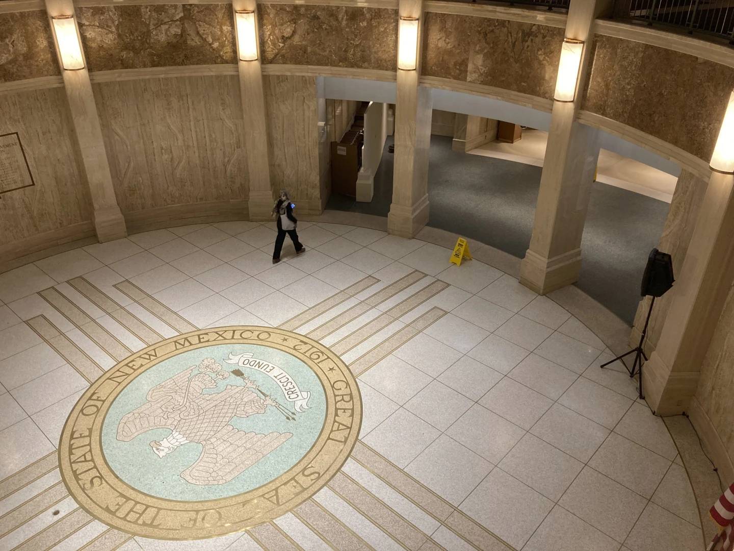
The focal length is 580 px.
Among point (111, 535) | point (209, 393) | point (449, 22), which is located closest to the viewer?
point (111, 535)

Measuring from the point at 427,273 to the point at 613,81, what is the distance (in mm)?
3935

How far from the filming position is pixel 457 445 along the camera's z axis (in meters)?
6.38

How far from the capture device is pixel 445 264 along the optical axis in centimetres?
988

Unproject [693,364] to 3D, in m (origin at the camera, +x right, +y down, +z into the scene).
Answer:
(3.74, 1.01, 6.62)

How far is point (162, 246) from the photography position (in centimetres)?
1020

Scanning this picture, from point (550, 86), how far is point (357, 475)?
5.77 meters

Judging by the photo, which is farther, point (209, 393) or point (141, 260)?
point (141, 260)

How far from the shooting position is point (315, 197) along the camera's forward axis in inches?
442

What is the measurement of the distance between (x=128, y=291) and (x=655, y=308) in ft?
24.8

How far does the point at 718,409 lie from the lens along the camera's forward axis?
622 cm

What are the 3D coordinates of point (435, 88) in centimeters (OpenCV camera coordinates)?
(112, -305, 942)

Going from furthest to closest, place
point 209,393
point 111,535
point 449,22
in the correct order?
point 449,22 → point 209,393 → point 111,535

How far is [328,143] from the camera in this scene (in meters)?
11.9

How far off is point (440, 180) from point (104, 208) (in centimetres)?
723

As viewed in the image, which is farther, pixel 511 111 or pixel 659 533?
pixel 511 111

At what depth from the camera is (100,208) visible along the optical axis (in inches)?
398

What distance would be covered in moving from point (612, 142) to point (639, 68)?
4.47ft

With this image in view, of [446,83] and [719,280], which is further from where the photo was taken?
[446,83]

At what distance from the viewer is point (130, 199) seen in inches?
418

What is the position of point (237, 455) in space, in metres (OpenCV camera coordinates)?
(-1.40, 1.93, 6.23)

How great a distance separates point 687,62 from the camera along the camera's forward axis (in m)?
6.17

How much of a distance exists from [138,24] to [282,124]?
2.80 meters
